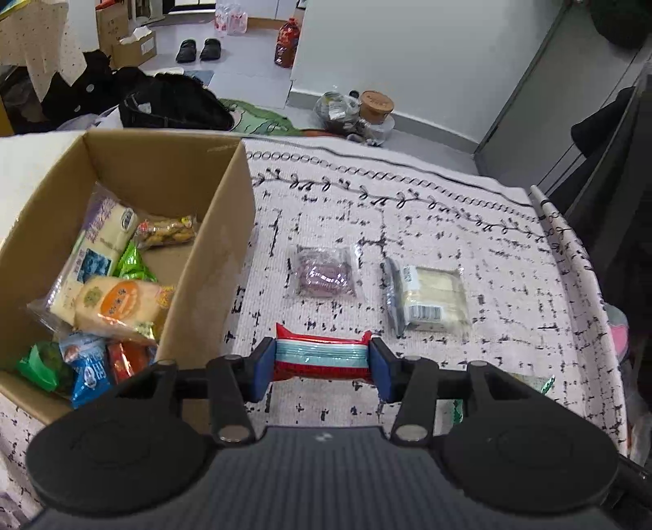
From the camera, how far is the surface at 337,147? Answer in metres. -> About 0.340 m from the camera.
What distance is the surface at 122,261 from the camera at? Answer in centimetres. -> I'd estimate 20.2 cm.
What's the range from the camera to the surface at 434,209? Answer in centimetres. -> Depth: 30.2 cm.
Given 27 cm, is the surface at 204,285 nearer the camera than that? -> yes
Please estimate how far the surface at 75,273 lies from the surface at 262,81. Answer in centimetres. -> Straight line: 140.1 cm.
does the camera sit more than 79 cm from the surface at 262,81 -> yes
